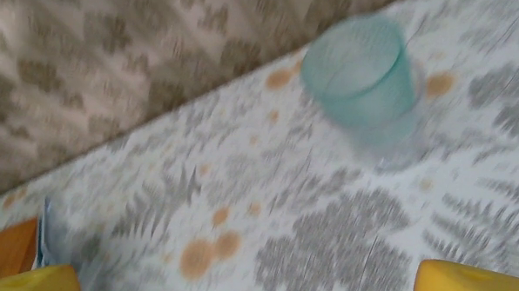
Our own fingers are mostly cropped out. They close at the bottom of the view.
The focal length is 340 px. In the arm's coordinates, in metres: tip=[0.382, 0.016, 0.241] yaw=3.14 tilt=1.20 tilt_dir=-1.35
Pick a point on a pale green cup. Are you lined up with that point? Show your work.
Pale green cup: pixel (360, 70)
Going straight down, the gripper lands: below the image
Error right in the image ~ 0.048 m
Error up in the image ~ 0.177 m
Image right, in the arm's axes = (cos(yaw), sin(yaw)) = (cos(3.14), sin(3.14)) = (-1.000, 0.002)
Image up, in the arm's axes = (-sin(yaw), cos(yaw)) = (-0.002, -1.000)
Move = error right * image right + error up * image up = 0.048 * (-1.000, 0.002) + 0.177 * (-0.002, -1.000) = (-0.048, -0.177) m
Target = tip + move = (0.382, 0.016) + (-0.048, -0.177) = (0.334, -0.161) m
Length of the move = sqrt((-0.048)**2 + (-0.177)**2) = 0.183 m
Lined up (within 0.02 m)? 0.183 >= 0.02, so no
